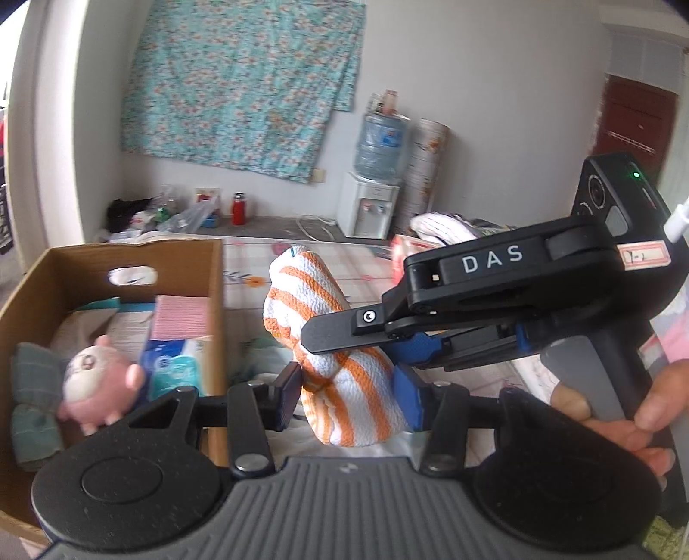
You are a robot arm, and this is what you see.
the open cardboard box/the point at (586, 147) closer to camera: open cardboard box
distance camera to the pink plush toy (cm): 23
